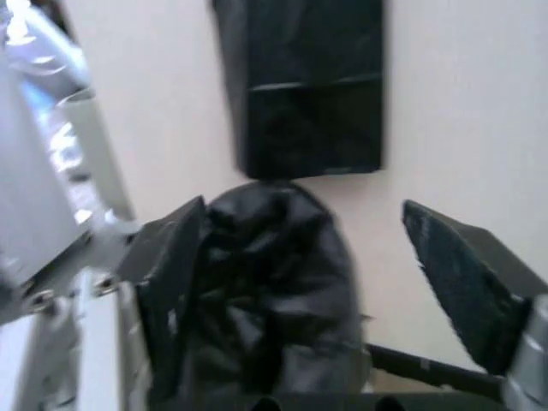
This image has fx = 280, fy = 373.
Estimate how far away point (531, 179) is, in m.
0.345
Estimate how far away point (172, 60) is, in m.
0.524
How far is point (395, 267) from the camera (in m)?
0.545
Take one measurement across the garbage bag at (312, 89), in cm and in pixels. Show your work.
True size ≈ 24.9 cm
Edges: (226, 89), (382, 89)
Apparent size = 382 - 226 = 156 px
